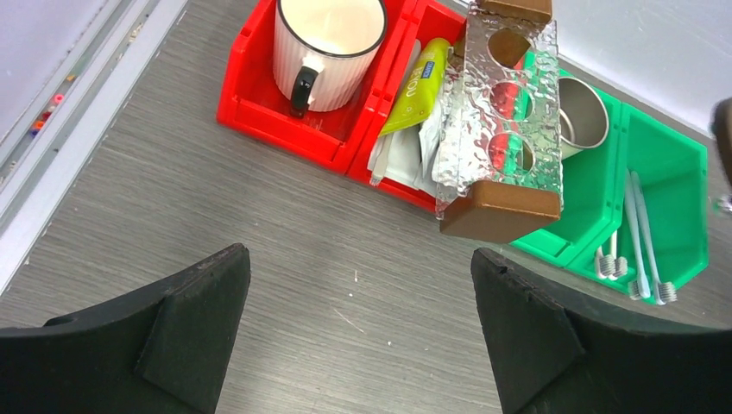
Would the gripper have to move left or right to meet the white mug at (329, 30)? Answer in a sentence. To grasp the white mug at (329, 30), the jaws have to slide left.
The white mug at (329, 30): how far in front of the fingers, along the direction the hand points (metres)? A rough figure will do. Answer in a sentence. Depth-wise, along the approach, the white mug at (329, 30) lies in front of the fingers by 0.25 metres.
